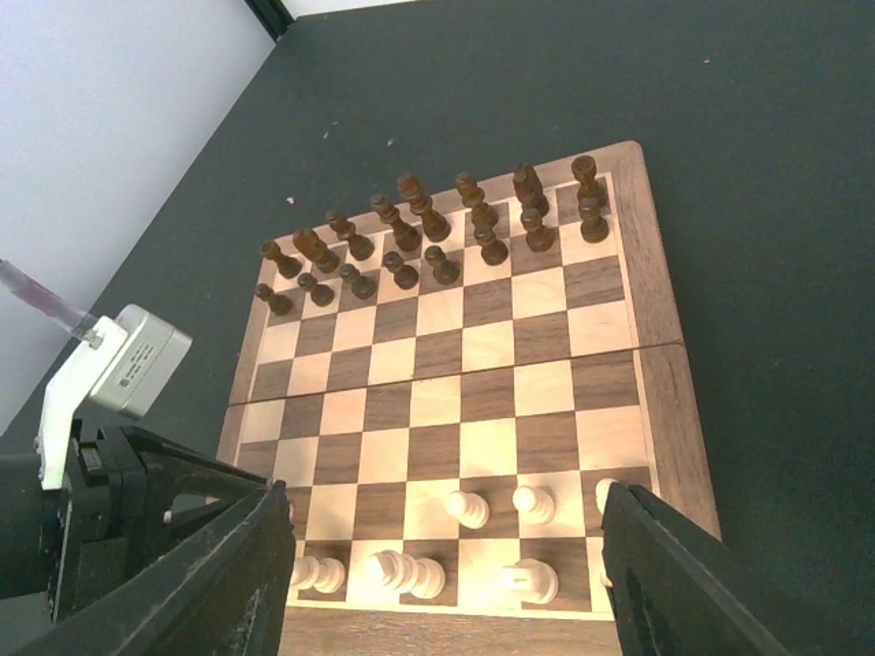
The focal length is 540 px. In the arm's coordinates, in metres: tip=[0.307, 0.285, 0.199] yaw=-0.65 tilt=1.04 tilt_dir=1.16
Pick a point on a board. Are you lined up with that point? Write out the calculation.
Board: at (539, 369)
Spot straight below the gripper: (597, 593)
Offset right in the image ≈ -0.013 m
Offset up in the image ≈ 0.108 m
Image right, in the arm's axes = (cos(yaw), sin(yaw)) = (cos(-0.65), sin(-0.65)) = (0.796, -0.605)
Image up, in the arm's axes = (-sin(yaw), cos(yaw)) = (0.605, 0.796)
Move = offset right × image right + offset up × image up = -0.013 × (0.796, -0.605) + 0.108 × (0.605, 0.796) = (0.055, 0.094) m
Goal = tip + move = (0.307, 0.285) + (0.055, 0.094) = (0.362, 0.379) m
Length of the move = √(0.055² + 0.094²) = 0.109 m
Lined up (within 0.02 m)? 0.109 ≥ 0.02, so no
